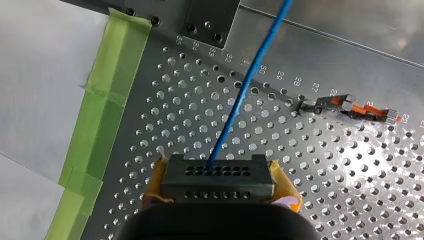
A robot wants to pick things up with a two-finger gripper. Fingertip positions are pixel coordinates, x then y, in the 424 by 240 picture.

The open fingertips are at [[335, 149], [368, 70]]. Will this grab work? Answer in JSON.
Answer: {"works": true}

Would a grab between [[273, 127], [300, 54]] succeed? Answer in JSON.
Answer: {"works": false, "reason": "misses"}

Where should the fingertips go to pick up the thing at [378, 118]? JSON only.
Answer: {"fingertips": [[341, 133], [358, 87]]}

